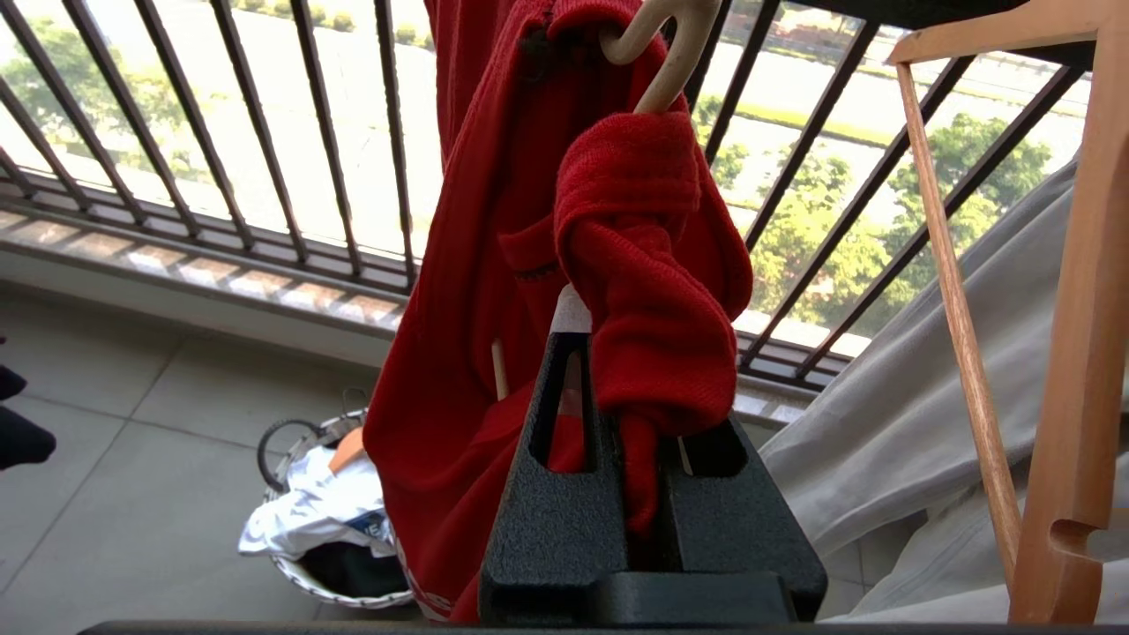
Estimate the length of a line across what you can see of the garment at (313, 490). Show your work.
Physical size ≈ 16.3 cm
Edges: (312, 449), (316, 546)
Size in pixels = √((316 − 312)² + (546 − 449)²) = 97 px
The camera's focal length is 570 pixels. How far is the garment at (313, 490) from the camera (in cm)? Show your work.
Depth = focal length × physical size ÷ size in pixels = 570 × 16.3 ÷ 97 = 95.8 cm
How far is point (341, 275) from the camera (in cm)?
122.0
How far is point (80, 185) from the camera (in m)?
1.210
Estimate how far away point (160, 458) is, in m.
1.238
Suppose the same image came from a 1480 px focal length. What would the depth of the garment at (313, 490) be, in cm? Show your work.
Depth = focal length × physical size ÷ size in pixels = 1480 × 16.3 ÷ 97 = 248.7 cm
